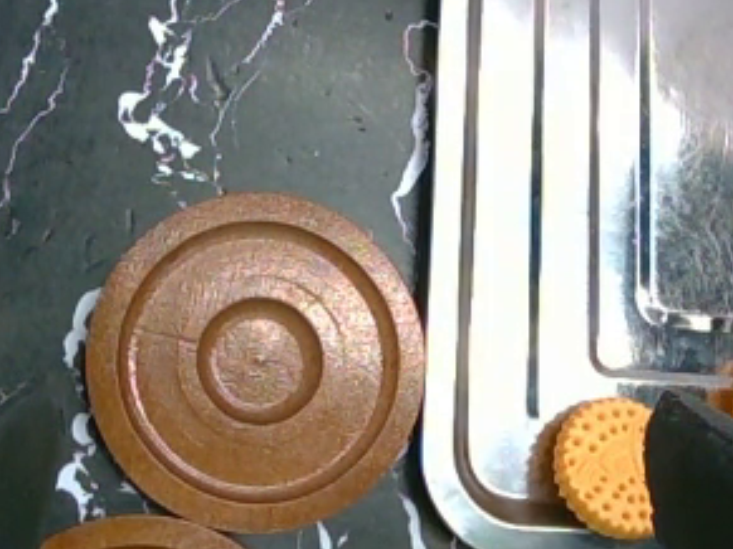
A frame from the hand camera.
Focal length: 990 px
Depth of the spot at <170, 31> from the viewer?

33.9 centimetres

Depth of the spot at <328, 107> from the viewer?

34.8 centimetres

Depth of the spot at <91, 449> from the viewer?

30.9 centimetres

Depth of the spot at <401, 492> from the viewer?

33.1 centimetres

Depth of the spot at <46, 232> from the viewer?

31.7 centimetres

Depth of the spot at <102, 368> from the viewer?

30.5 centimetres

